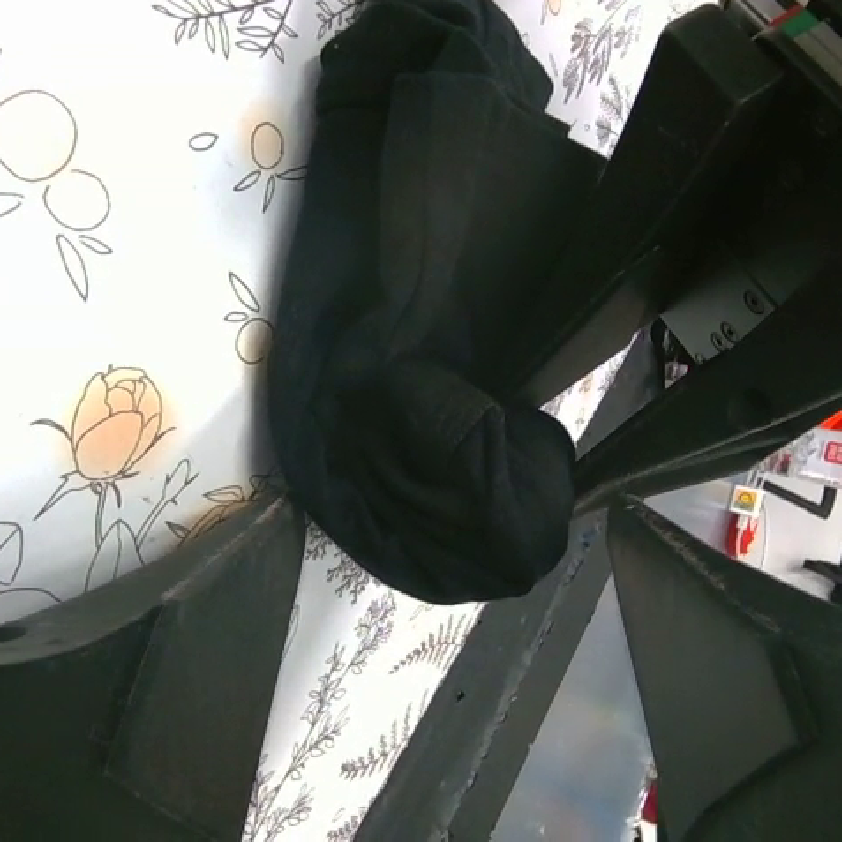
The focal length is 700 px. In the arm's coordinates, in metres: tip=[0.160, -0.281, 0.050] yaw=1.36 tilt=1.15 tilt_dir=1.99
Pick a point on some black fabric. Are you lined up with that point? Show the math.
Black fabric: pixel (445, 187)
Where the gripper would land, going straight down: (454, 508)
Error right in the image ≈ 0.006 m
Error up in the image ≈ 0.066 m
Image right, in the arm's axes = (cos(yaw), sin(yaw)) = (cos(1.36), sin(1.36)) = (0.209, 0.978)
Image up, in the arm's axes = (-sin(yaw), cos(yaw)) = (-0.978, 0.209)
Move = error right × image right + error up × image up = 0.006 × (0.209, 0.978) + 0.066 × (-0.978, 0.209) = (-0.063, 0.020) m
Target = tip + move = (0.160, -0.281) + (-0.063, 0.020) = (0.097, -0.261) m
Distance to move = √((-0.063)² + 0.020²) = 0.066 m
Lined up (within 0.02 m)? 0.066 ≥ 0.02, so no
